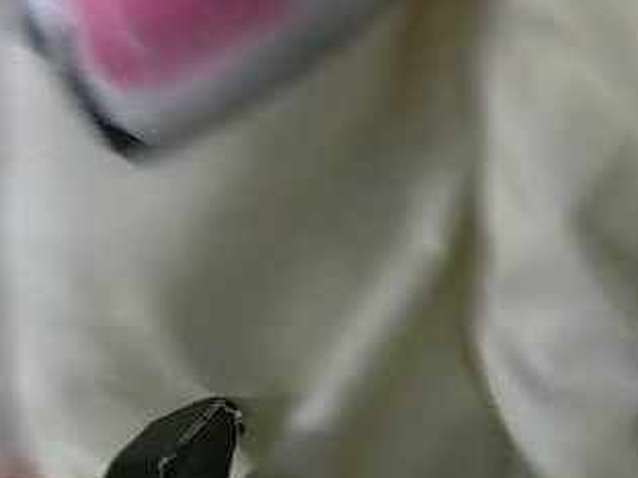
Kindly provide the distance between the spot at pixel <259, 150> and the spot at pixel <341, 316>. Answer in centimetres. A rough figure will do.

3

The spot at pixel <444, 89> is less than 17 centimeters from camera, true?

Yes

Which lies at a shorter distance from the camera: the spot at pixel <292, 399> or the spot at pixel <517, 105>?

spot at pixel <517, 105>

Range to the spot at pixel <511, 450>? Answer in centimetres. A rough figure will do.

11

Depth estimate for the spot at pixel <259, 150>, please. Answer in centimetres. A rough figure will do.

9

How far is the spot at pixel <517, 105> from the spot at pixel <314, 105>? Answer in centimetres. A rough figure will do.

2

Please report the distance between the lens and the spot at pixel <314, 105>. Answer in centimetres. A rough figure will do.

8

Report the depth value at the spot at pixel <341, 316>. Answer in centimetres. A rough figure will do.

11

